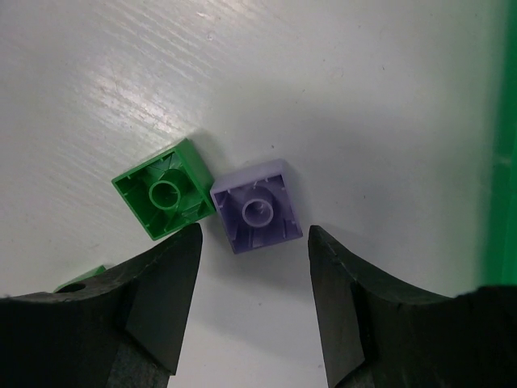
**If you measured straight from the green lego @ (166,190) to the purple lego @ (250,197) with a ruler, what would you get in mm?**
41 mm.

**Would you mind estimating how wide the purple lego @ (250,197) is in mm?**
31 mm.

